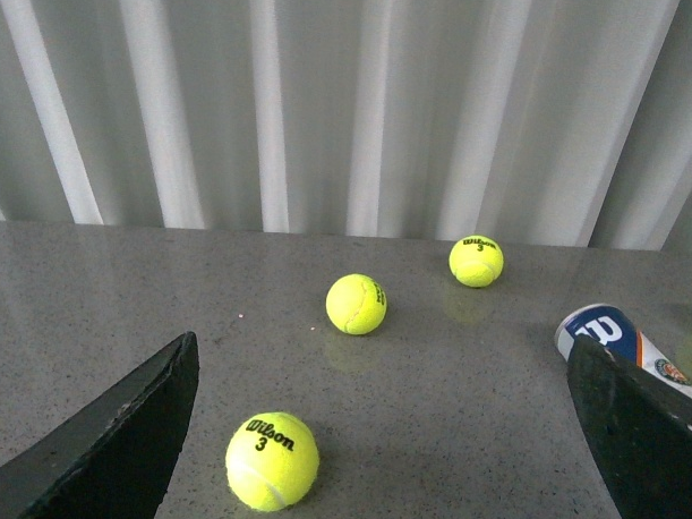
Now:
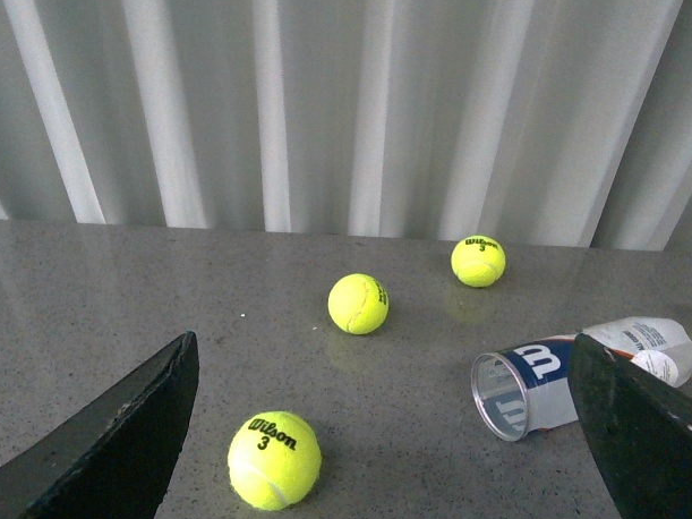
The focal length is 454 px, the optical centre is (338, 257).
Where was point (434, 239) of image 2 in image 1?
[432, 239]
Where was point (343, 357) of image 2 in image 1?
[341, 357]
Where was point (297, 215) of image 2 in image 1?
[295, 216]
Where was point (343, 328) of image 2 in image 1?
[341, 328]
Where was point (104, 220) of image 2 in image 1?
[102, 221]
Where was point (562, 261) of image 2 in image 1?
[560, 260]
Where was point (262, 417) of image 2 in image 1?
[259, 418]
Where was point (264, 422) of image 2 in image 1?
[262, 423]
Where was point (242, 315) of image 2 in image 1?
[240, 316]
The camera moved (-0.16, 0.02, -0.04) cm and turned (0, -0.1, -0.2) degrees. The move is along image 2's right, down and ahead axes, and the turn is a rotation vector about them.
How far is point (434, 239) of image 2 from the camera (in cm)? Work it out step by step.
Match in image 1: (432, 239)
Lens distortion: small
Without the rotation = (432, 239) rotated by (0, 0.1, 0.2) degrees = (433, 239)
Shift in x = 433 - 434 = -1 px, too small to triangulate
Estimated depth ≈ 73.5 cm
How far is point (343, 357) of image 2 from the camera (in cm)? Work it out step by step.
Match in image 1: (341, 357)
Lens distortion: small
Without the rotation = (341, 357) rotated by (0, 0.1, 0.2) degrees = (341, 357)
Shift in x = 341 - 343 = -2 px, too small to triangulate
Estimated depth ≈ 48.0 cm
